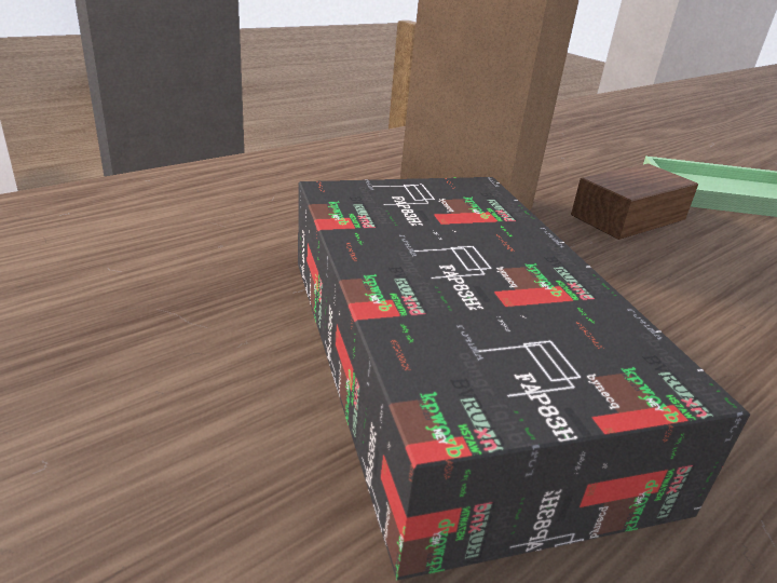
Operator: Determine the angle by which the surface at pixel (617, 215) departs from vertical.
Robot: 0 degrees
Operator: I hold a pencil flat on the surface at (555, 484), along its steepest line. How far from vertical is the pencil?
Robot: 0 degrees
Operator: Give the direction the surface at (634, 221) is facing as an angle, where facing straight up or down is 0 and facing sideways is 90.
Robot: 90 degrees
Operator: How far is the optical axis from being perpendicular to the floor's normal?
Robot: 32 degrees
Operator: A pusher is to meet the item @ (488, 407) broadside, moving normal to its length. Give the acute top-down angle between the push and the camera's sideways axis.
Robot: 19 degrees
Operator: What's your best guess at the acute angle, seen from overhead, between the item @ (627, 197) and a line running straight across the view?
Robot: 34 degrees
